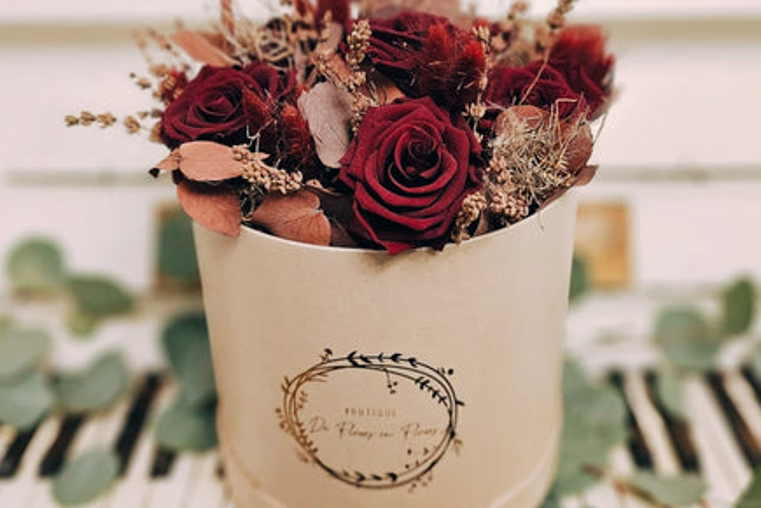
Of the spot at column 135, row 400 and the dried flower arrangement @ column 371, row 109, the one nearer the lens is the dried flower arrangement @ column 371, row 109.
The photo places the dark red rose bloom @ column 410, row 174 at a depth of 56 centimeters.
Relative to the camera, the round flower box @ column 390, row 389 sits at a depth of 62 centimeters.
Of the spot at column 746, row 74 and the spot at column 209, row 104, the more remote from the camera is the spot at column 746, row 74.
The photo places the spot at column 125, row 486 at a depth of 76 centimeters.
